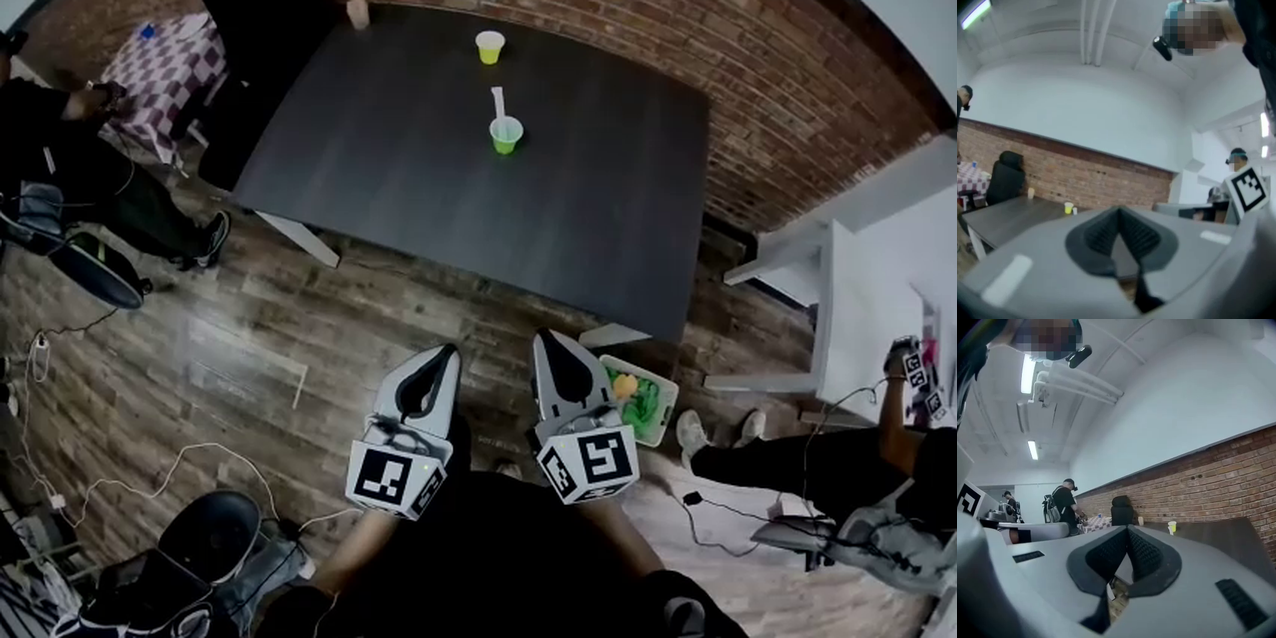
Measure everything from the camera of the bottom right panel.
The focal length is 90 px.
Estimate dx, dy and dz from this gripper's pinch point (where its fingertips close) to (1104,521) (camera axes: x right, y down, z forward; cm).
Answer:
(-21.0, 66.8, 141.5)

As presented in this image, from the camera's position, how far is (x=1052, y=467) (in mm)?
3636

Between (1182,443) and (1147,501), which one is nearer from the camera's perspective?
(1182,443)

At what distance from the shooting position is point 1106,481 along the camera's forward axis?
5.235 ft

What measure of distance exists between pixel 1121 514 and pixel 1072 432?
2427 mm

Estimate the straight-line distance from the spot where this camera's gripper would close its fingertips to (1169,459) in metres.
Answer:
0.840

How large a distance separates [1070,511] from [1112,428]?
140.5cm

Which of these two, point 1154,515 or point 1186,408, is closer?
point 1186,408

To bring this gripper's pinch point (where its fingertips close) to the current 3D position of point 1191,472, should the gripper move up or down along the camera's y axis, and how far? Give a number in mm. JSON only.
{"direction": "up", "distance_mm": 108}

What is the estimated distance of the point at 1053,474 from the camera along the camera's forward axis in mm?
3632

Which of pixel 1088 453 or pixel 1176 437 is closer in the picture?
pixel 1176 437

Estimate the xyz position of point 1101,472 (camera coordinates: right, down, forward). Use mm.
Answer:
(-267, -107, 1712)

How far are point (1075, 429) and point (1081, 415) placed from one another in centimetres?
51.9

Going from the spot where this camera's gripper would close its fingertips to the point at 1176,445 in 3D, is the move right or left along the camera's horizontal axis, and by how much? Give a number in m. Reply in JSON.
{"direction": "right", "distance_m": 0.512}

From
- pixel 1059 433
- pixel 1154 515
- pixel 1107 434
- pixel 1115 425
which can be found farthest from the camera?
pixel 1059 433

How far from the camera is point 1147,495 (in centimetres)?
111.0

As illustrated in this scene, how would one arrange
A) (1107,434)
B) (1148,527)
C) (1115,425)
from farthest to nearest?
(1107,434) > (1115,425) > (1148,527)

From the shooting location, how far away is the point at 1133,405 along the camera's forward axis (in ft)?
3.527

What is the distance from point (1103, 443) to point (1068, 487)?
94.7 cm

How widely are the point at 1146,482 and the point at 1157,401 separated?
957 mm

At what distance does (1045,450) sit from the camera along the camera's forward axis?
9.764 ft

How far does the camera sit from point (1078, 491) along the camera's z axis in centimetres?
300.5

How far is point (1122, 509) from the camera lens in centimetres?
129.1

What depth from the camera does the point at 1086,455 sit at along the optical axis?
2332 mm

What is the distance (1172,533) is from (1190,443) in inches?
30.10

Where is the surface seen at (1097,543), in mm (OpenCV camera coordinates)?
(-17, 56, 72)

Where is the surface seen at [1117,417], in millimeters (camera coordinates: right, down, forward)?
(7, -950, 1327)
